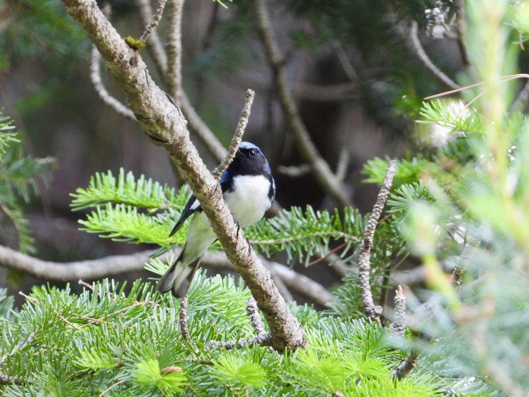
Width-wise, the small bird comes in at 4.3cm.
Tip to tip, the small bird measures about 12.0cm.
